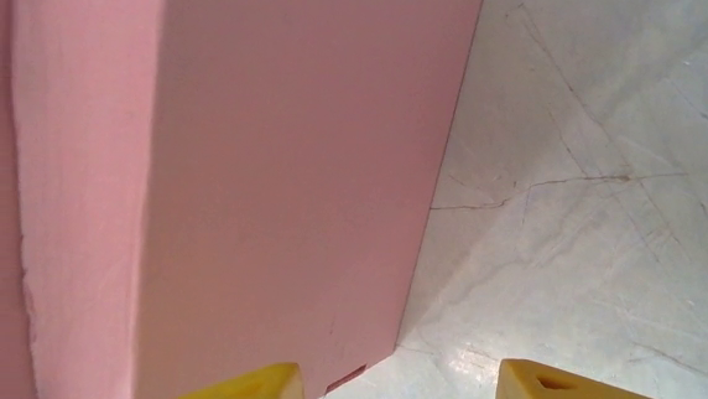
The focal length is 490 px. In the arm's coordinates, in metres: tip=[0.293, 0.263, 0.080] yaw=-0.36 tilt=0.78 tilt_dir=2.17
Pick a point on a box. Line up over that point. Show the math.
Box: pixel (248, 129)
Going straight down, the gripper lands at: (540, 313)
Error right in the picture ≈ -0.025 m
Error up in the picture ≈ 0.049 m
Picture right, in the arm's axes = (cos(yaw), sin(yaw)) = (cos(-0.36), sin(-0.36)) = (0.936, -0.352)
Picture up, in the arm's axes = (-sin(yaw), cos(yaw)) = (0.352, 0.936)
Move = error right · picture right + error up · picture up = -0.025 · (0.936, -0.352) + 0.049 · (0.352, 0.936) = (-0.006, 0.055) m
Goal = tip + move = (0.293, 0.263) + (-0.006, 0.055) = (0.287, 0.318) m
Length of the move = √((-0.006)² + 0.055²) = 0.055 m
Lined up before the move (within 0.02 m)? 0.055 ≥ 0.02, so no
